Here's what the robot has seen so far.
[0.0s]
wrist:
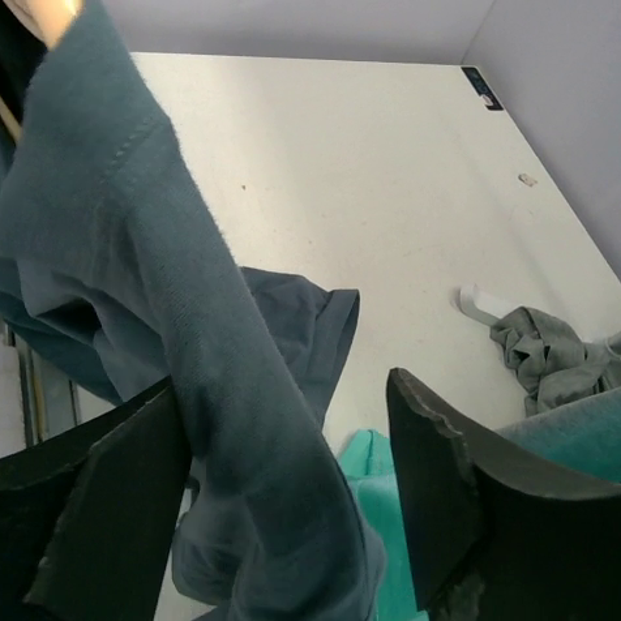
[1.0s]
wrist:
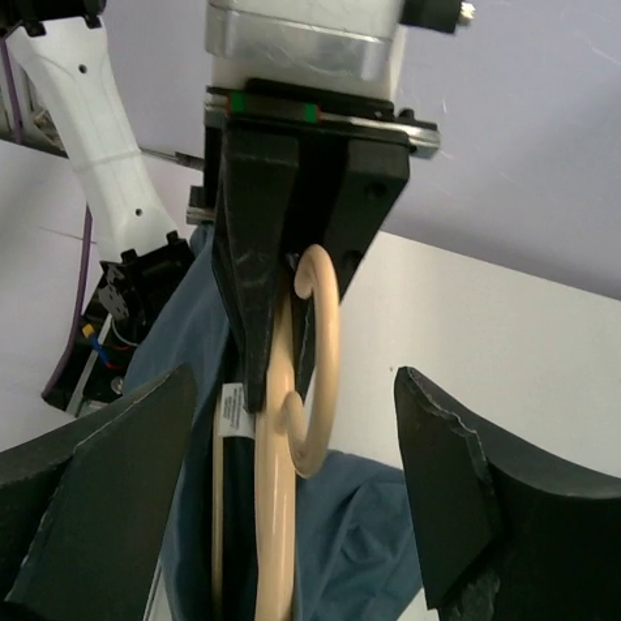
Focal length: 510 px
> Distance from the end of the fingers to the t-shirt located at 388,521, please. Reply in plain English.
Around 41.4 cm to the t-shirt located at 388,521.
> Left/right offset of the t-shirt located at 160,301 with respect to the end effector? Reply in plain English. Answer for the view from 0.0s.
2.9 cm left, roughly.
